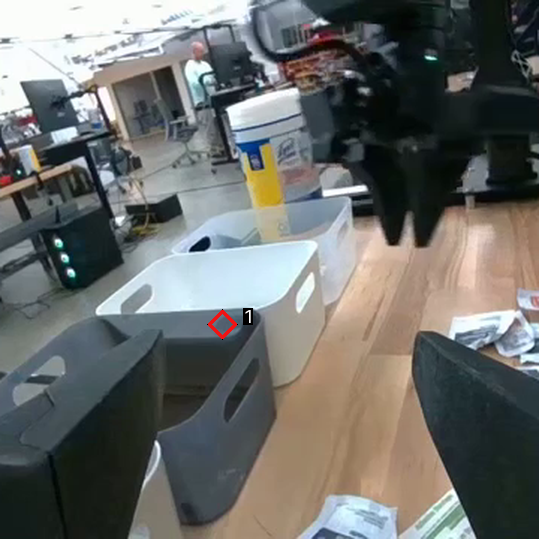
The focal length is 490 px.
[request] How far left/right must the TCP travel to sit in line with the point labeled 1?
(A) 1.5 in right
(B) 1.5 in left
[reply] (B) 1.5 in left
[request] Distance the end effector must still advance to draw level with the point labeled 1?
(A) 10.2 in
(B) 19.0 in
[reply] (A) 10.2 in
